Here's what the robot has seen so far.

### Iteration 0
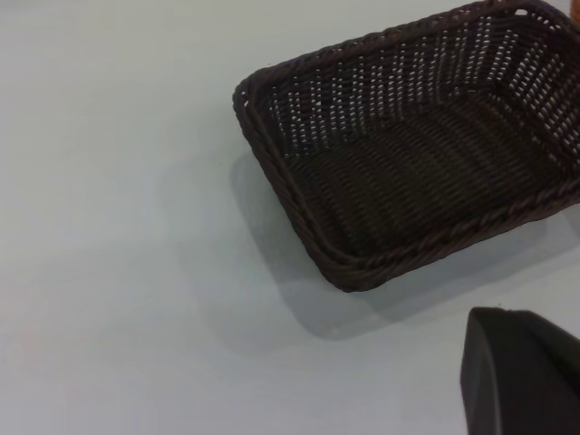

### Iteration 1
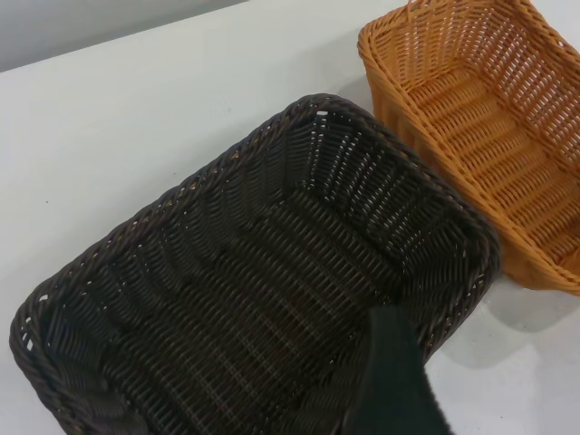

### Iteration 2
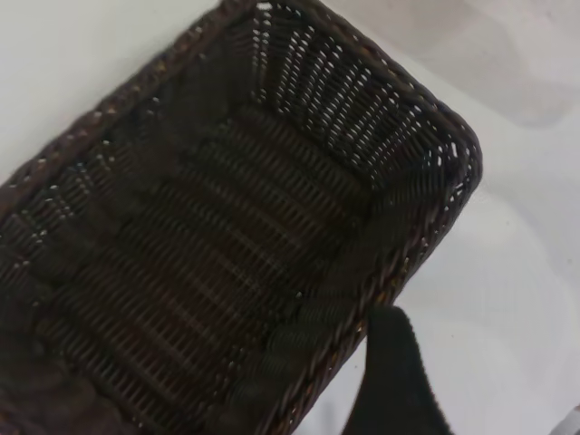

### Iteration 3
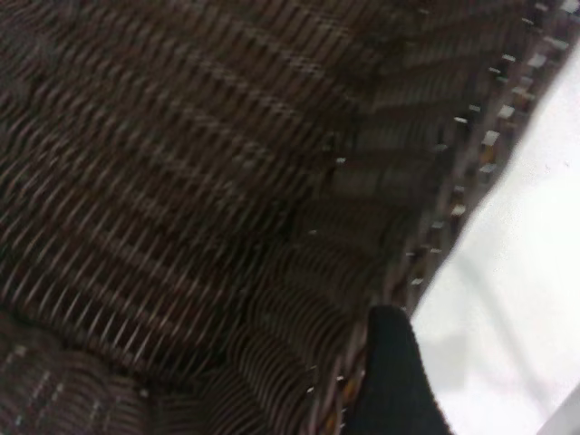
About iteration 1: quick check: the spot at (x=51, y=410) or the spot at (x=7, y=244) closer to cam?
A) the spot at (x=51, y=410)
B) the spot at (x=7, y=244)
A
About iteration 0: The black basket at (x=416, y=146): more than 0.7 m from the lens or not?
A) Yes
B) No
B
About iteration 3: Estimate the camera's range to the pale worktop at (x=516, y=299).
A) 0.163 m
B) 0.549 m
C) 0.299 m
C
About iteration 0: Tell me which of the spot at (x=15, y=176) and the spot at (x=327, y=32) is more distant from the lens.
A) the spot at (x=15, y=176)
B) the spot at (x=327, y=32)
B
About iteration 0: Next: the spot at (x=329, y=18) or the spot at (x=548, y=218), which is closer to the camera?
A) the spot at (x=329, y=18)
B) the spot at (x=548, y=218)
B
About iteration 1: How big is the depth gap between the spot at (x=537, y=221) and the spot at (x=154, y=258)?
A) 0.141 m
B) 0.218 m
A
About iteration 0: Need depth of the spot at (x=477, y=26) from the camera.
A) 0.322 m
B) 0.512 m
B
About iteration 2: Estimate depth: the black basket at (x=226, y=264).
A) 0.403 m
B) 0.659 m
A
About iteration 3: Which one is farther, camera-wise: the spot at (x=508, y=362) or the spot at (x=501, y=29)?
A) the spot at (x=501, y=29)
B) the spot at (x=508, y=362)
B
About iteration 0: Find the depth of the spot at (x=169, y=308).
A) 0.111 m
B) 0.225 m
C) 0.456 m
C
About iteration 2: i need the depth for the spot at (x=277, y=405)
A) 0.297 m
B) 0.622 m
A
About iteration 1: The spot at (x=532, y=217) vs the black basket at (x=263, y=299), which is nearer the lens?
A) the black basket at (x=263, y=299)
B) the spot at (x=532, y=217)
A
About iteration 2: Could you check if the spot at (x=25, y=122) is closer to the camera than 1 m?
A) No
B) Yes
B
